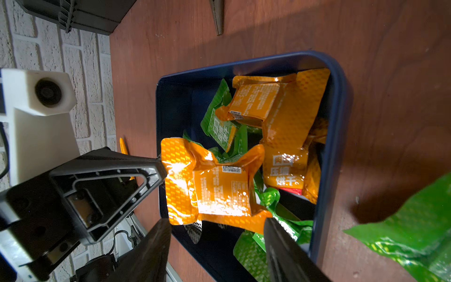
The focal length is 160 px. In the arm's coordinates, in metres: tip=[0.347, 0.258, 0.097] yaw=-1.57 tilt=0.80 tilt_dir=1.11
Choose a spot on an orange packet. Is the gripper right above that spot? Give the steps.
Orange packet: at (220, 190)
Where the gripper would land: (244, 211)
Error right in the picture ≈ -0.017 m
Error up in the picture ≈ 0.012 m
Picture right, in the arm's axes = (cos(yaw), sin(yaw)) = (cos(-1.57), sin(-1.57)) = (0.001, -1.000)
Picture up, in the arm's axes = (-sin(yaw), cos(yaw)) = (1.000, 0.001)
Move = error right × picture right + error up × picture up = -0.017 × (0.001, -1.000) + 0.012 × (1.000, 0.001) = (0.012, 0.017) m
Target = tip + move = (0.347, 0.258) + (0.012, 0.017) = (0.359, 0.275) m
Distance to move = √(0.012² + 0.017²) = 0.021 m
Lined up (within 0.02 m)? 0.021 ≥ 0.02, so no
